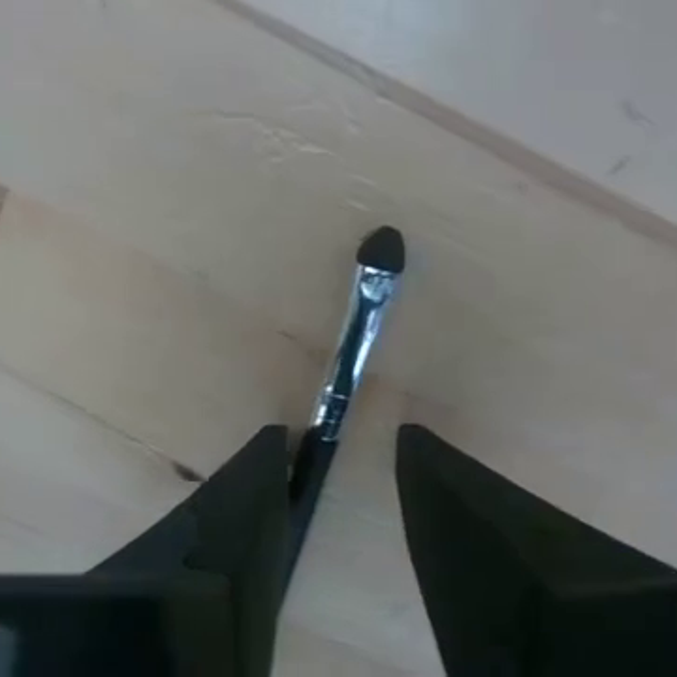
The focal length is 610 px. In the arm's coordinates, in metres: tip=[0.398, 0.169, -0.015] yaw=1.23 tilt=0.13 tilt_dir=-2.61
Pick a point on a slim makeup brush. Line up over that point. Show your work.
Slim makeup brush: at (352, 348)
Spot straight below the gripper: (345, 444)
Offset right in the image ≈ 0.001 m
Offset up in the image ≈ 0.018 m
Image right, in the arm's axes = (cos(yaw), sin(yaw)) = (cos(1.23), sin(1.23)) = (0.334, 0.942)
Image up, in the arm's axes = (-sin(yaw), cos(yaw)) = (-0.942, 0.334)
Move = offset right × image right + offset up × image up = 0.001 × (0.334, 0.942) + 0.018 × (-0.942, 0.334) = (-0.017, 0.007) m
Target = tip + move = (0.398, 0.169) + (-0.017, 0.007) = (0.381, 0.176) m
Length of the move = √((-0.017)² + 0.007²) = 0.018 m
Lined up before moving (within 0.02 m)? 0.018 < 0.02, so yes
